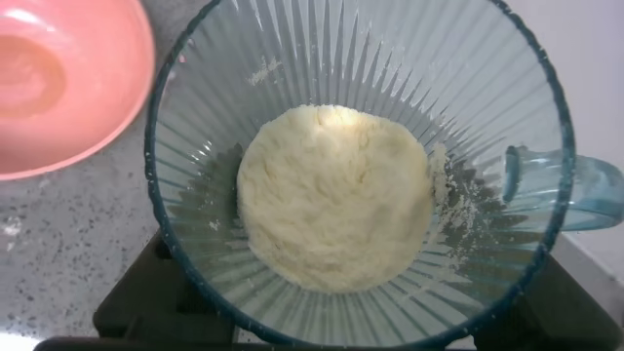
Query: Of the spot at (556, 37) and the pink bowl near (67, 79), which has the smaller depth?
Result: the pink bowl near (67, 79)
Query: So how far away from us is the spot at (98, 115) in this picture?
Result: 0.211 meters
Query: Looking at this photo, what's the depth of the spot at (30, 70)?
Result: 0.206 meters
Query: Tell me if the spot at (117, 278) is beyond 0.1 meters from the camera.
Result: yes
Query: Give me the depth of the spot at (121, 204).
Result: 0.231 meters
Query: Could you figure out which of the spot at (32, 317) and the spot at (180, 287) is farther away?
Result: the spot at (32, 317)
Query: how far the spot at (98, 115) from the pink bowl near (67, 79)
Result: 0.036 meters
